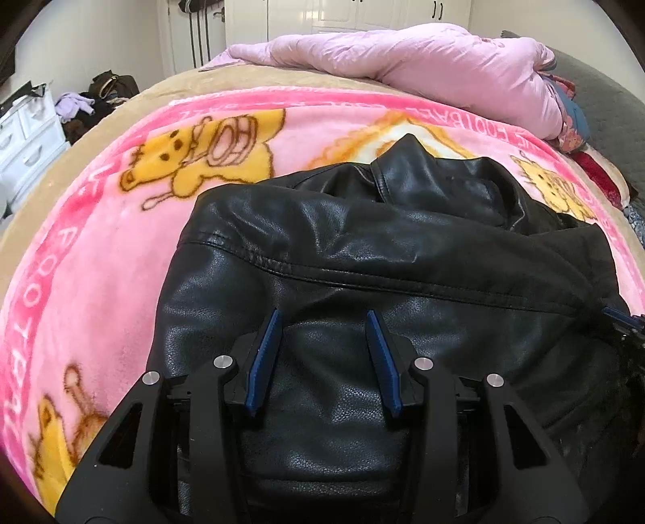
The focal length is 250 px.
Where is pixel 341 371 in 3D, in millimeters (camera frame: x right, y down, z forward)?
(8, 47, 95)

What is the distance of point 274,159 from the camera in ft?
0.811

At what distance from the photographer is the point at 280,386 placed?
0.292 ft

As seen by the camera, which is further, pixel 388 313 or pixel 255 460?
pixel 388 313

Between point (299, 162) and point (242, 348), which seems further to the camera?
point (299, 162)

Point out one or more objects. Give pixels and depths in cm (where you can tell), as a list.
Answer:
- pink cartoon blanket [101,250]
- black leather jacket [403,250]: 12.4 cm
- heaped pale pink duvet [423,61]: 48.2 cm

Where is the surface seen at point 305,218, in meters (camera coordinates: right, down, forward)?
(-0.009, -0.021, 0.132)

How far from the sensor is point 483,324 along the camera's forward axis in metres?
0.112

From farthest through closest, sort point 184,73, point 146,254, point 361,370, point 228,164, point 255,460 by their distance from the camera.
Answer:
point 184,73, point 228,164, point 146,254, point 361,370, point 255,460

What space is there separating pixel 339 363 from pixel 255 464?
55 mm

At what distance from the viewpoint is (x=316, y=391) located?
90 millimetres

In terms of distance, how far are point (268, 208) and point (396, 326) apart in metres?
0.095

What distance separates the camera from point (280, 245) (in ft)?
0.405

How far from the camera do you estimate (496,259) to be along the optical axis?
13.3 centimetres

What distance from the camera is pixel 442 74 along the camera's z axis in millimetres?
491

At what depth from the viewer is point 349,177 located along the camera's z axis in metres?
0.191

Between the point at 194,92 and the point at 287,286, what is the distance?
74.1 centimetres

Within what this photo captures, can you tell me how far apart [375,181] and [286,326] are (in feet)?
0.446
